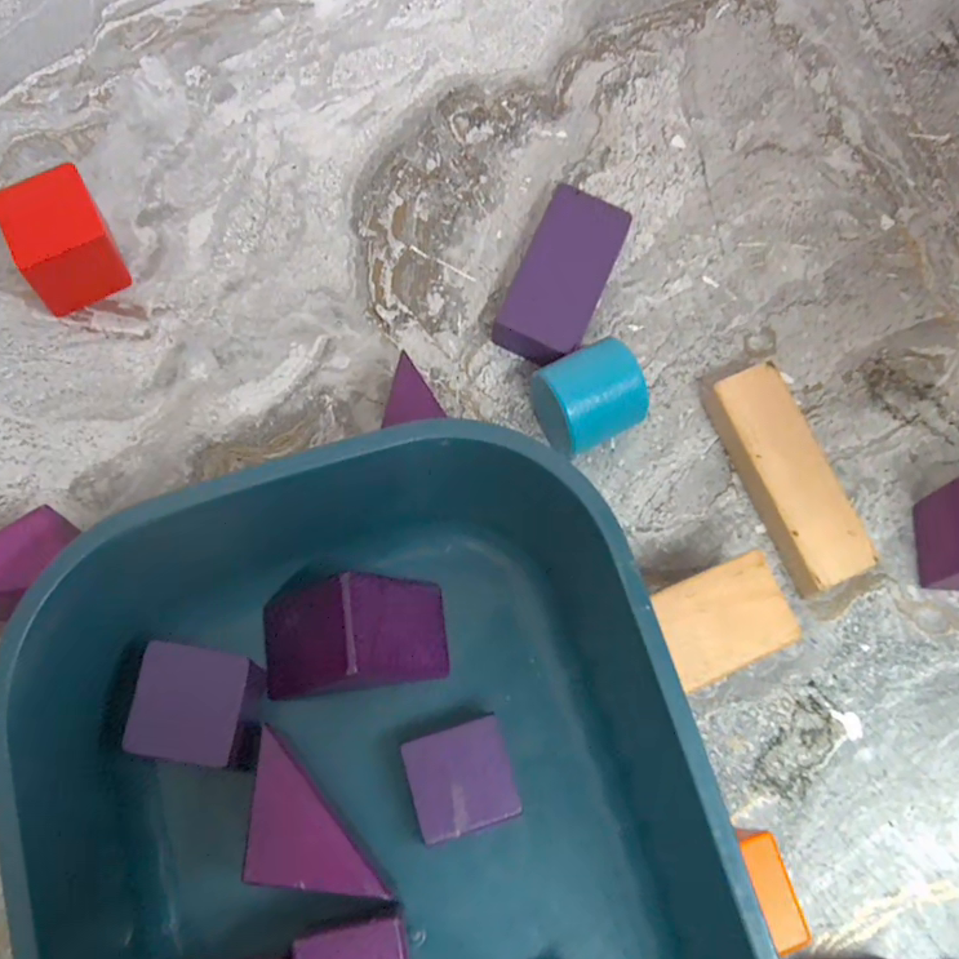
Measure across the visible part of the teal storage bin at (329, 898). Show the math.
True size ≈ 16.5 cm
Opposite edges: (14, 949), (732, 835)
Size in pixels = sqrt((732 - 14)^2 + (949 - 835)^2) = 727 px
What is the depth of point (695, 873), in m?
0.226
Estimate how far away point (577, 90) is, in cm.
34.1
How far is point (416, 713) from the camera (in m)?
0.271
